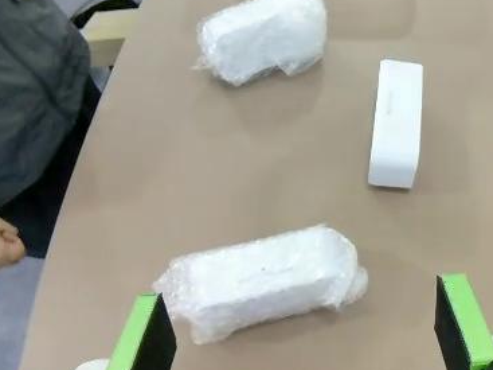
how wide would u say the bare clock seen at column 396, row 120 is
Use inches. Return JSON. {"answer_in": 2}
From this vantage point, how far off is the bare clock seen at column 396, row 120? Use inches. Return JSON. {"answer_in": 19}
